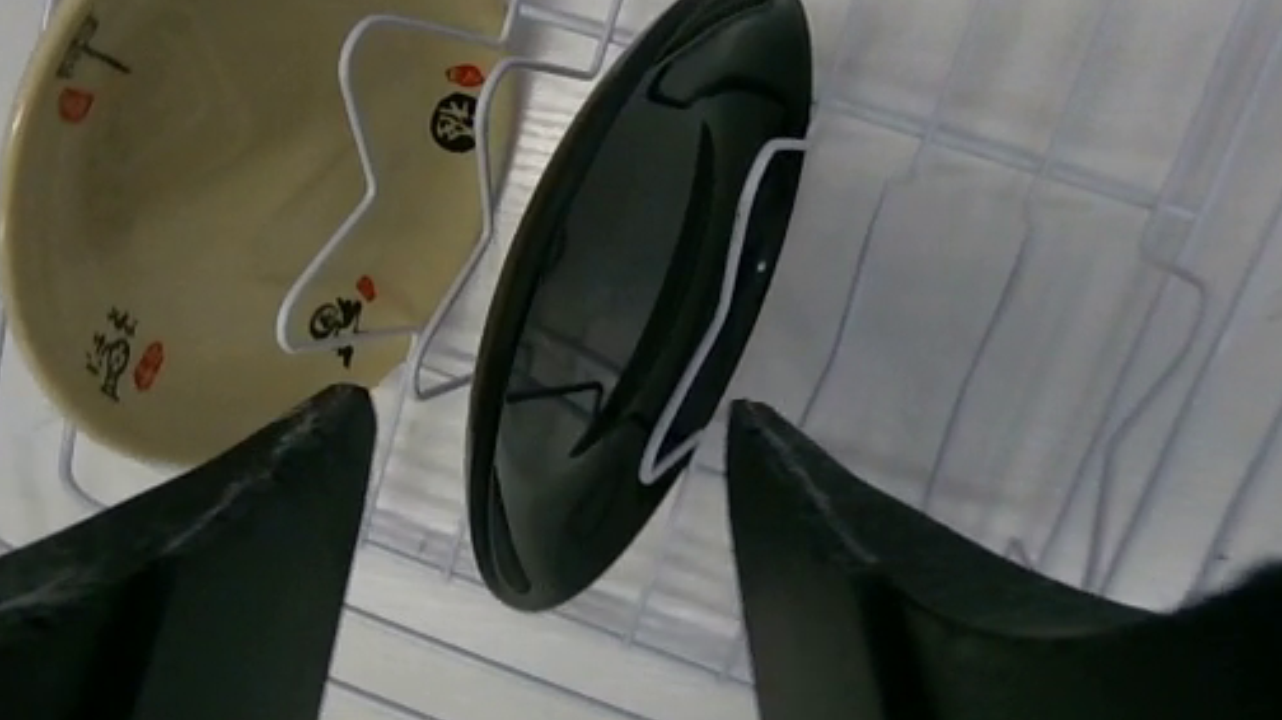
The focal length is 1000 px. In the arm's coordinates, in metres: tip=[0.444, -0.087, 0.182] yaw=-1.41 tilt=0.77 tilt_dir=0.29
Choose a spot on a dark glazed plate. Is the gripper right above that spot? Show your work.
Dark glazed plate: at (614, 270)
Where the gripper would land: (580, 373)
Offset right in the image ≈ 0.006 m
Offset up in the image ≈ 0.019 m
Image right, in the arm's axes = (cos(yaw), sin(yaw)) = (cos(-1.41), sin(-1.41)) = (0.160, -0.987)
Image up, in the arm's axes = (-sin(yaw), cos(yaw)) = (0.987, 0.160)
Move = offset right * image right + offset up * image up = 0.006 * (0.160, -0.987) + 0.019 * (0.987, 0.160) = (0.020, -0.003) m
New position = tip + move = (0.444, -0.087) + (0.020, -0.003) = (0.464, -0.090) m
Distance to move = sqrt(0.020^2 + (-0.003)^2) = 0.02022 m
Lined up (within 0.02 m)? 0.02022 >= 0.02, so no
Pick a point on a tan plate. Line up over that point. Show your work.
Tan plate: at (179, 166)
Where the gripper would land: (580, 373)
Offset right in the image ≈ -0.093 m
Offset up in the image ≈ 0.039 m
Image right, in the arm's axes = (cos(yaw), sin(yaw)) = (cos(-1.41), sin(-1.41)) = (0.160, -0.987)
Image up, in the arm's axes = (-sin(yaw), cos(yaw)) = (0.987, 0.160)
Move = offset right * image right + offset up * image up = -0.093 * (0.160, -0.987) + 0.039 * (0.987, 0.160) = (0.024, 0.098) m
New position = tip + move = (0.444, -0.087) + (0.024, 0.098) = (0.468, 0.011) m
Distance to move = sqrt(0.024^2 + 0.098^2) = 0.101 m
Lined up to begin with (within 0.02 m)? 0.101 >= 0.02, so no
